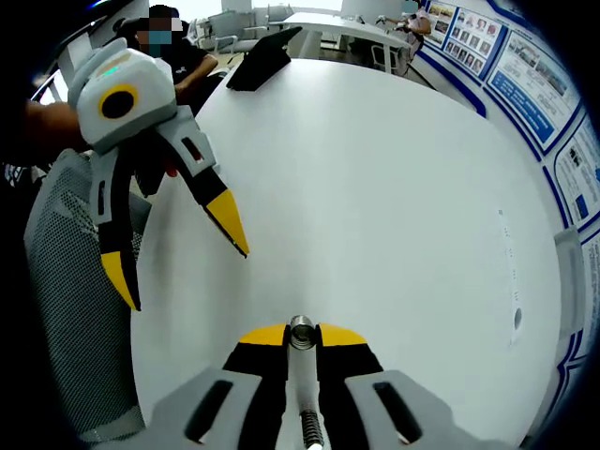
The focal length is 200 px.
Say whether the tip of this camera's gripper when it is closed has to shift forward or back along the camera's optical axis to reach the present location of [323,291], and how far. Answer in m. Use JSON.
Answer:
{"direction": "forward", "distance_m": 0.056}

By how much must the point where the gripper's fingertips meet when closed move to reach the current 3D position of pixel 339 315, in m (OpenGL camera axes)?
(0.030, -0.016, -0.047)

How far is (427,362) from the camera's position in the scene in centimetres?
15.2

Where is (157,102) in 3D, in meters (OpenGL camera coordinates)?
(-0.095, 0.084, -0.082)

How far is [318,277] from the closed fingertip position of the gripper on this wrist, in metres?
0.064

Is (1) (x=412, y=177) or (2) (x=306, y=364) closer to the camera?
(2) (x=306, y=364)

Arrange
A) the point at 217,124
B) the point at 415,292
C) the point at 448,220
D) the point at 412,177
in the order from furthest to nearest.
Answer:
the point at 217,124 > the point at 412,177 > the point at 448,220 > the point at 415,292

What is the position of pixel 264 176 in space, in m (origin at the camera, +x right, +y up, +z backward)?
(-0.046, 0.066, -0.228)

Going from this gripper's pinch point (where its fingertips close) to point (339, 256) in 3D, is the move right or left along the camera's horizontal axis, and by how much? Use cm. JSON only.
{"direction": "right", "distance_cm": 3.2}

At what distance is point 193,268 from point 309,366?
0.149 meters

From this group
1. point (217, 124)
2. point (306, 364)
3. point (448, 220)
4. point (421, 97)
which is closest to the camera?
point (306, 364)

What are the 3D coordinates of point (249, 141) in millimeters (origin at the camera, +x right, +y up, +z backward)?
(-76, 128, -252)

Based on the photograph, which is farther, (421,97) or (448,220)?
(421,97)

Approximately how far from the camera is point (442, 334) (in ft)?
0.541

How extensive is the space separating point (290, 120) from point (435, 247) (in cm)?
27.4

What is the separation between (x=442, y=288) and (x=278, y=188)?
228 mm

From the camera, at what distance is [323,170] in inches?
9.30

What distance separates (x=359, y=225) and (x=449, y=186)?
0.188 m

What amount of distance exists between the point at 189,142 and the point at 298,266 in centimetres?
14.5

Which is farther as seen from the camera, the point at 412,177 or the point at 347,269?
the point at 412,177

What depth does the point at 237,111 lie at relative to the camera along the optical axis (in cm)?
28.4

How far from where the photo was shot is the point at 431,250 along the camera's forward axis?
204 millimetres

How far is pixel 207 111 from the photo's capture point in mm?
285

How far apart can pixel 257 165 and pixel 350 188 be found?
0.118 metres

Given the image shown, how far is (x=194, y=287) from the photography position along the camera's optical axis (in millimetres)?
173

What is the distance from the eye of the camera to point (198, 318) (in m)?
0.161

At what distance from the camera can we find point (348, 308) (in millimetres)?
175
